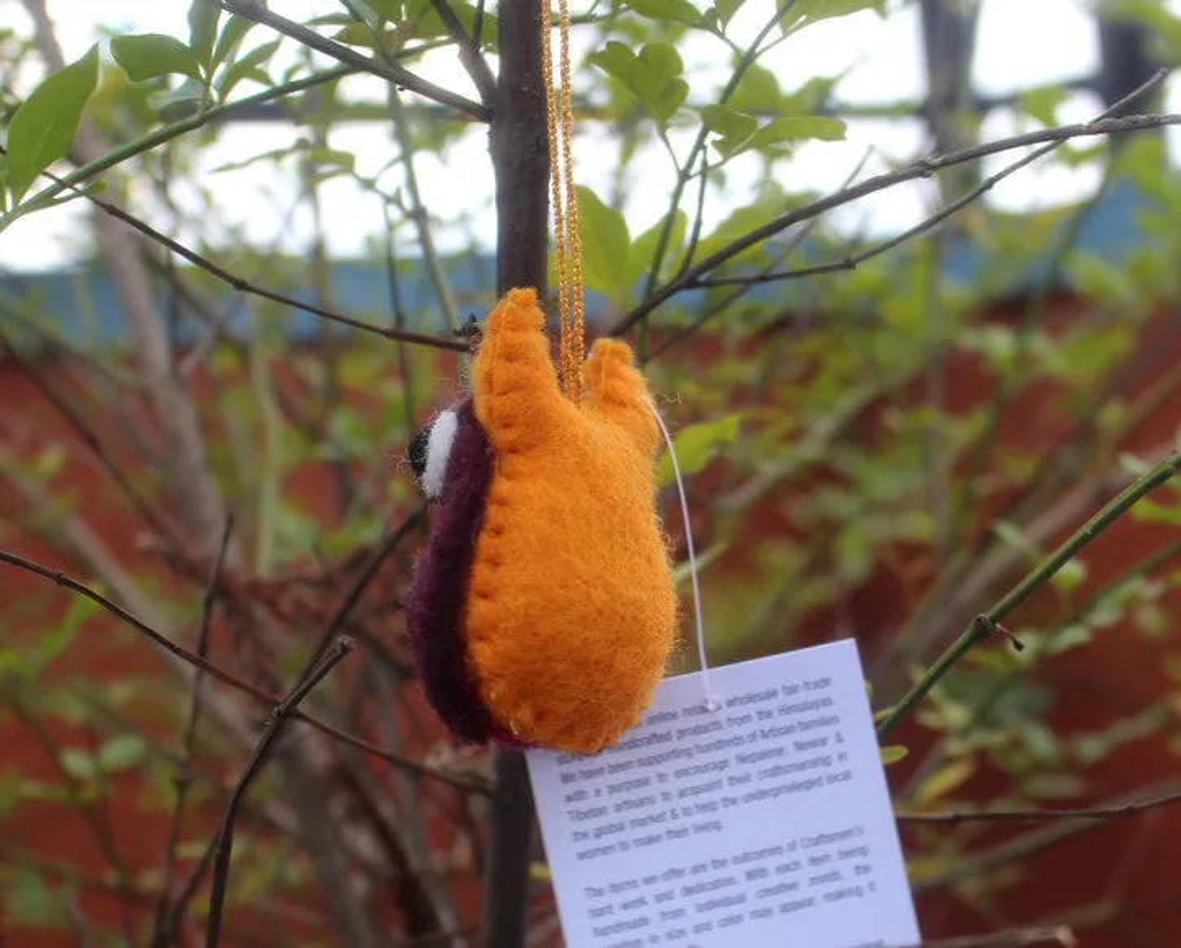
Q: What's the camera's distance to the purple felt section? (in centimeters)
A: 29.0 cm
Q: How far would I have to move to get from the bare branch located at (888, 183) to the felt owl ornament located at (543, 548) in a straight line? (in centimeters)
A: 9.0 cm
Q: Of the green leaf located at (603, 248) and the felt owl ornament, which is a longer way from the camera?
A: the green leaf
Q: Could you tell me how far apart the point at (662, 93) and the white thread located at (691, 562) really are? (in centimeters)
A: 9.2 cm
